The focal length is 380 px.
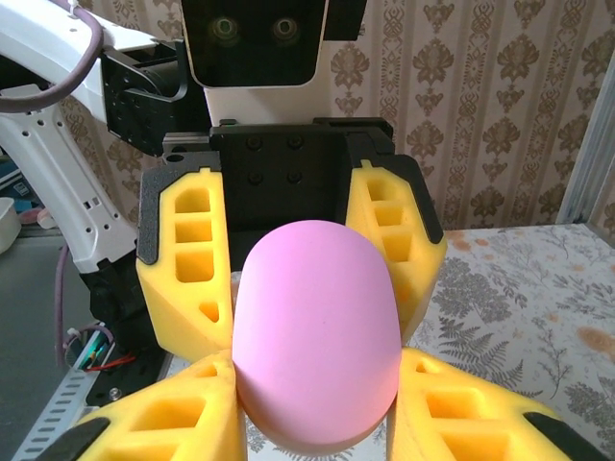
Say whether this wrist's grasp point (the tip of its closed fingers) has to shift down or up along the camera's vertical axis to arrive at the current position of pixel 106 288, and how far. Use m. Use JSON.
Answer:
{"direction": "down", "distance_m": 0.029}

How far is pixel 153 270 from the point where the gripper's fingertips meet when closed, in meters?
0.052

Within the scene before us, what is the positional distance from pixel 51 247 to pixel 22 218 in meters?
0.160

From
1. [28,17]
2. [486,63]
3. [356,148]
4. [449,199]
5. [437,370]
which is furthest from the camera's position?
[449,199]

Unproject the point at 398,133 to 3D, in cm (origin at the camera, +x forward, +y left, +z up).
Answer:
(69.4, -16.3, 17.8)

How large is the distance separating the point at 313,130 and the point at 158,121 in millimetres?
130

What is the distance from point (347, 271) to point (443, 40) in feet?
2.112

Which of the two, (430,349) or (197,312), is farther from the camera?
(430,349)

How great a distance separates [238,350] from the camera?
84 millimetres

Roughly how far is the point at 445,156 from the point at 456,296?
0.954ft

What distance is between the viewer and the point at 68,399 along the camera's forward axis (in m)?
0.441

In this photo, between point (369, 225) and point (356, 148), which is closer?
point (369, 225)

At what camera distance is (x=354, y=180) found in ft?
0.441

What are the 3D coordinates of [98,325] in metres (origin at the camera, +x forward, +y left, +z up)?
(0.544, 0.310, -0.139)

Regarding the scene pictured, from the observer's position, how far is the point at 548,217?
2.581 ft

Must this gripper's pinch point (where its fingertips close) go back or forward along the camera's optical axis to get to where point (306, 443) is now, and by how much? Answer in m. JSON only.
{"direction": "back", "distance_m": 0.018}

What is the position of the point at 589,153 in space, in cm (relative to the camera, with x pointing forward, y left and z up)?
(69.9, -52.6, 14.5)

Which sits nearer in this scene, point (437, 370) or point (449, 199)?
point (437, 370)

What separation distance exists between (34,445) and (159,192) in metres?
0.443

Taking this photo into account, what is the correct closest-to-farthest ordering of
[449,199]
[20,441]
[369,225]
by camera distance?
[369,225], [20,441], [449,199]

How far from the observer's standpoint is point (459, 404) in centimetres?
7.0

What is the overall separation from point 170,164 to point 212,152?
16 millimetres

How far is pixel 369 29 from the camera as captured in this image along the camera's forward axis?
0.604 meters

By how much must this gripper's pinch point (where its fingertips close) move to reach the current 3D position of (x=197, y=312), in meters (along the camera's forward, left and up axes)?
(0.004, 0.031, 0.014)

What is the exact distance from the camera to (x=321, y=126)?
152 millimetres

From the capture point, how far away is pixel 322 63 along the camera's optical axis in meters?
0.145

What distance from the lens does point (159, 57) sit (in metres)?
0.258
